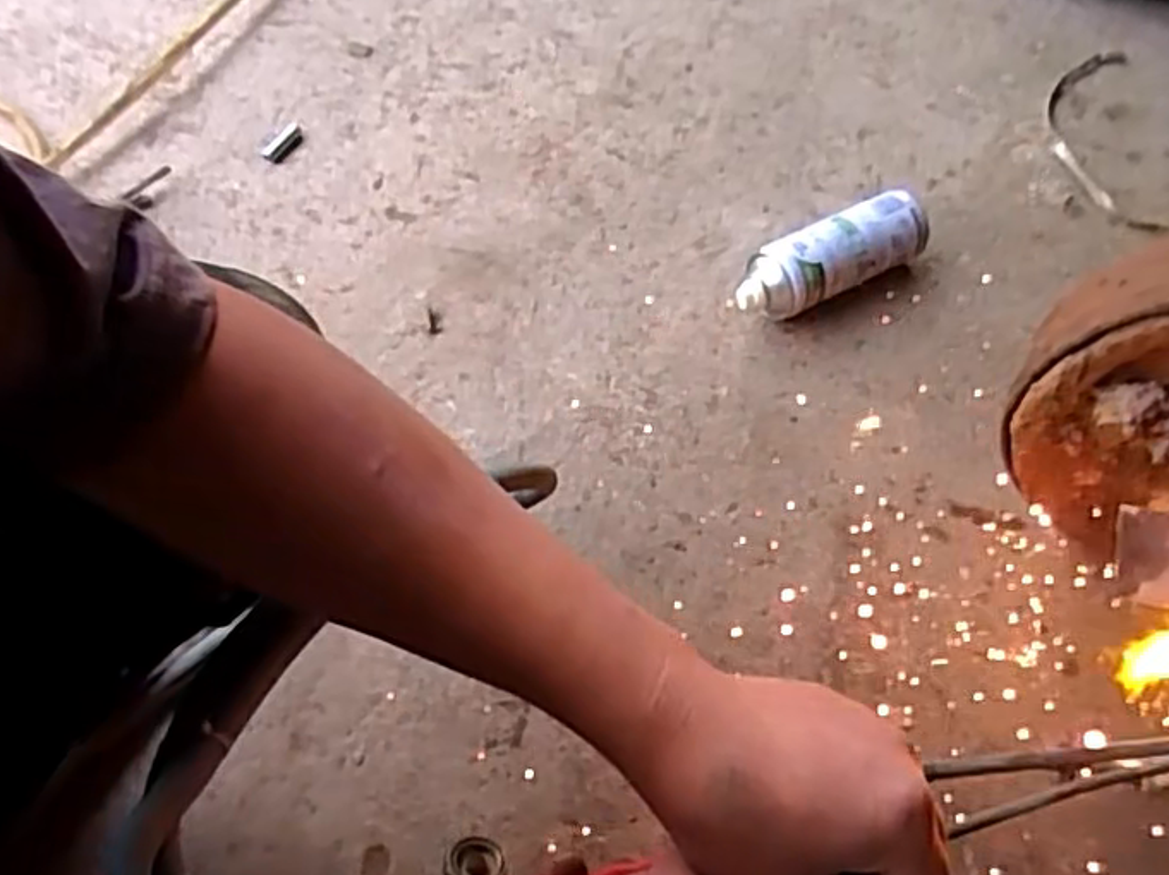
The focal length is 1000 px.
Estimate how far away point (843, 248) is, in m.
0.88
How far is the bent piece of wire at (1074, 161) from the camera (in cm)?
102.6
